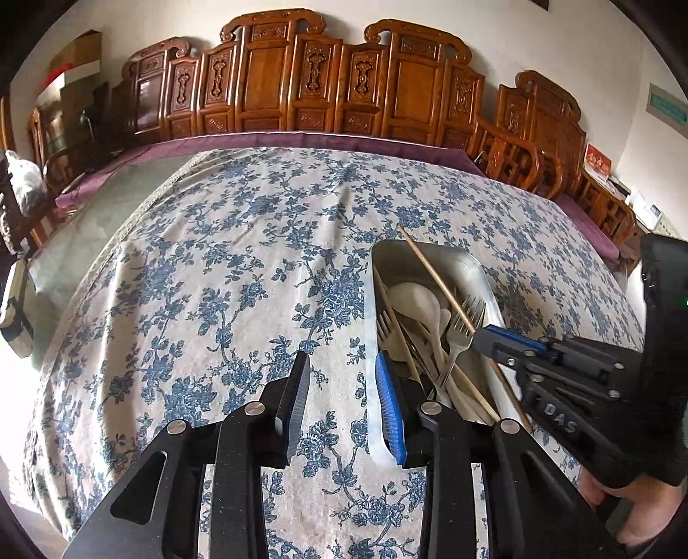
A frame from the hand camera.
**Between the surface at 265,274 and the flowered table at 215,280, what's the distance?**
0.060 m

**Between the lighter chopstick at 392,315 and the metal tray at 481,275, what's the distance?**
0.107 m

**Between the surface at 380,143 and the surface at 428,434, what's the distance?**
1.145 m

